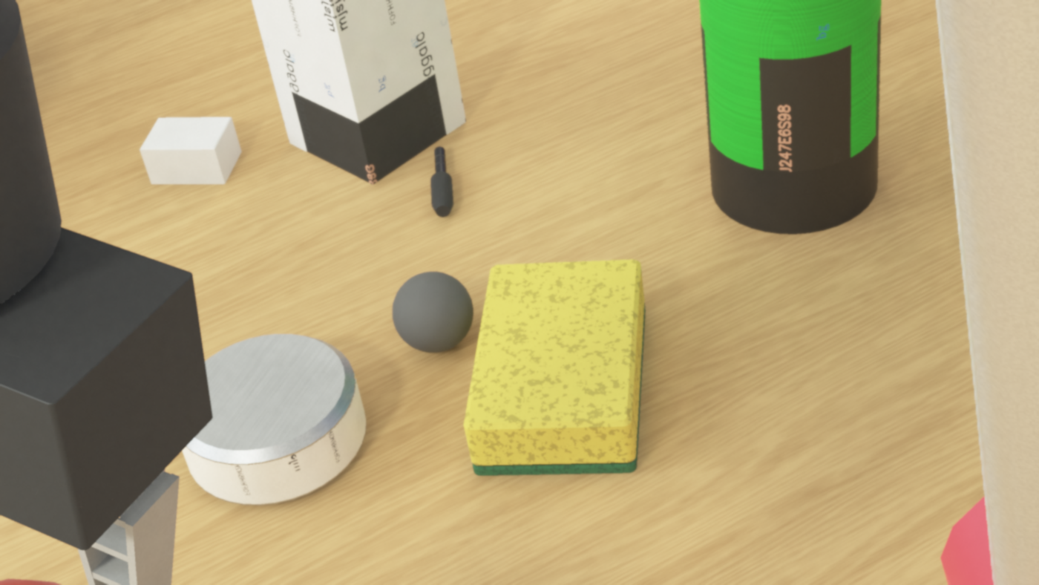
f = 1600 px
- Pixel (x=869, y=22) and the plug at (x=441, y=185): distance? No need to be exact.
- approx 25cm
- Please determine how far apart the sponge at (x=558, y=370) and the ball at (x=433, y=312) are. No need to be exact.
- Close to 8cm.
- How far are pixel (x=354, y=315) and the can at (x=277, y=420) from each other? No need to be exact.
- About 12cm, straight-line.
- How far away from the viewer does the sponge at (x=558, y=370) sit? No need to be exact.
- Estimated at 72cm.
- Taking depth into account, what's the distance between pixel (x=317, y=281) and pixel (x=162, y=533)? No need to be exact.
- Around 49cm, point to point.
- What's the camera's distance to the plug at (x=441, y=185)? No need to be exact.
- Maybe 87cm.
